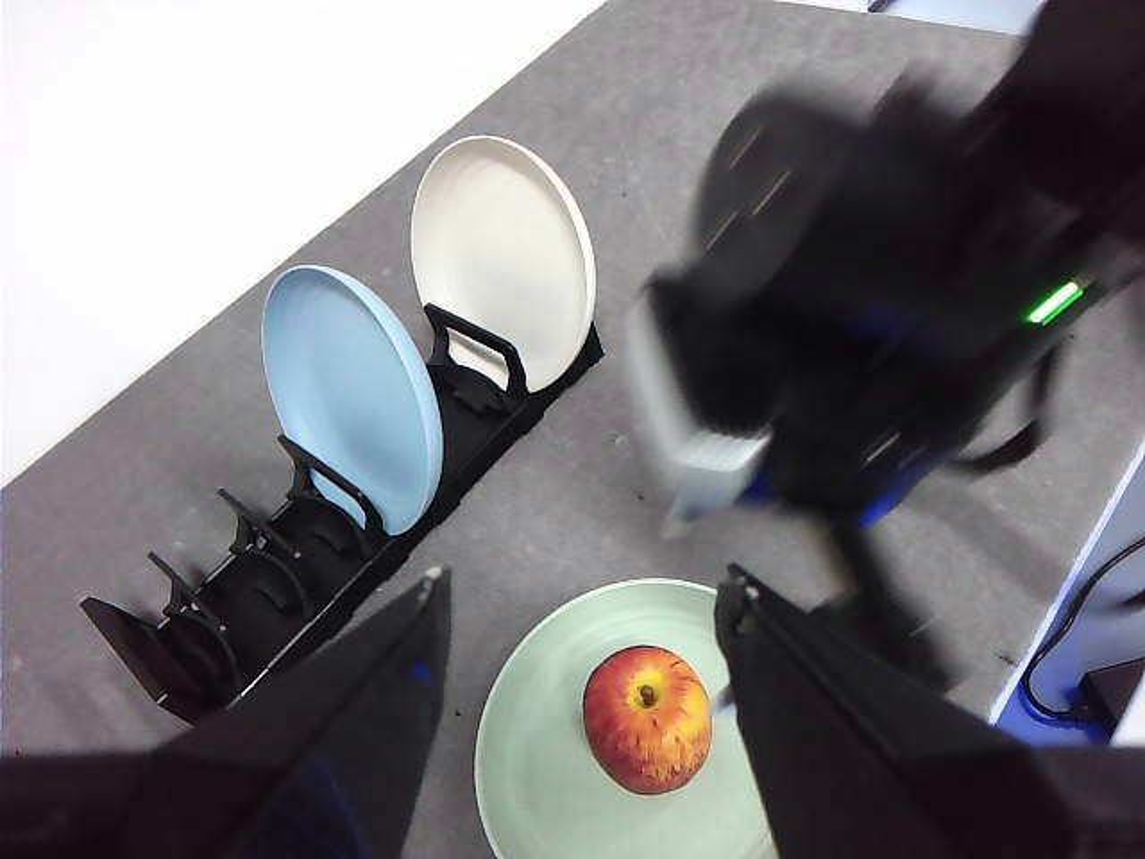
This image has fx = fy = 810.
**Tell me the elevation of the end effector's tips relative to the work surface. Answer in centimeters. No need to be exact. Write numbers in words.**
Thirty-eight centimetres

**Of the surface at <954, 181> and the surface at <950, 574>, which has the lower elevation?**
The surface at <950, 574>

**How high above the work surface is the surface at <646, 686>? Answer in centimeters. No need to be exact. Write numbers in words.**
Seven centimetres

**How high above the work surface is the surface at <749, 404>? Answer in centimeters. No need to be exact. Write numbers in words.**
Thirty-two centimetres

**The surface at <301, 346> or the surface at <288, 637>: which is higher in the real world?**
The surface at <301, 346>

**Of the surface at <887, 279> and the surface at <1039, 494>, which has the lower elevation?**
The surface at <1039, 494>

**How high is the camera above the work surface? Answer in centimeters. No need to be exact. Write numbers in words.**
Forty-nine centimetres

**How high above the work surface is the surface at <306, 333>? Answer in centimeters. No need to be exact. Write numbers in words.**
Twelve centimetres

